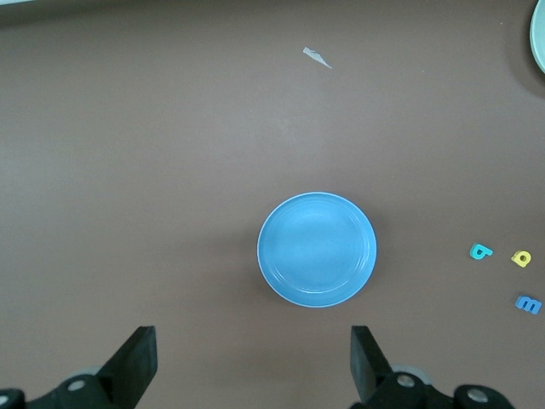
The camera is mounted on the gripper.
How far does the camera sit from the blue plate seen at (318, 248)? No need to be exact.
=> 57 cm.
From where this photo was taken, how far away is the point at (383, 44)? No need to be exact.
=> 53 cm.
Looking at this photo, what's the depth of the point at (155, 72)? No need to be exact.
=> 55 cm.
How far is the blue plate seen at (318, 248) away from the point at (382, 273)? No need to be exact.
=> 12 cm.
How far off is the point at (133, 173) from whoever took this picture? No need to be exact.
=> 57 cm.
